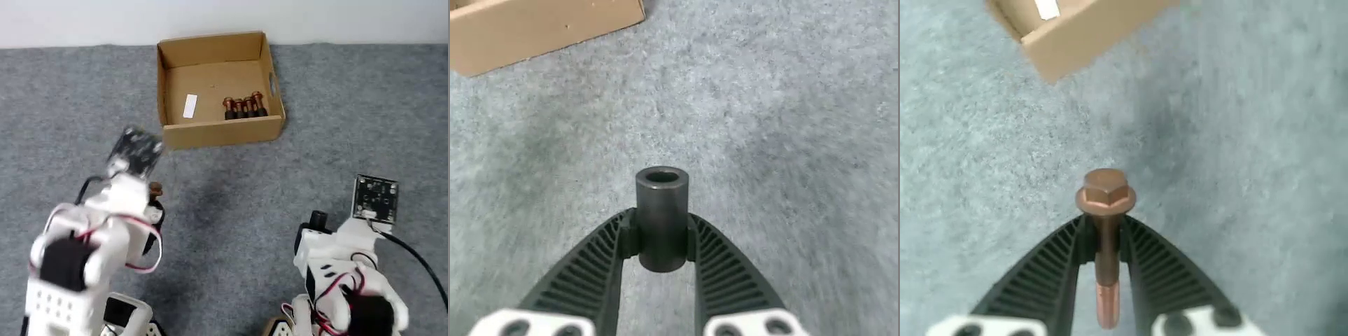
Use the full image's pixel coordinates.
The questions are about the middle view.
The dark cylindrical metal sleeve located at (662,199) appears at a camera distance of 11.5 centimetres.
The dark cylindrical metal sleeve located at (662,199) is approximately 2.0 centimetres in width.
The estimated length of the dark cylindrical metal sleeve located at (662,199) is 4.3 centimetres.
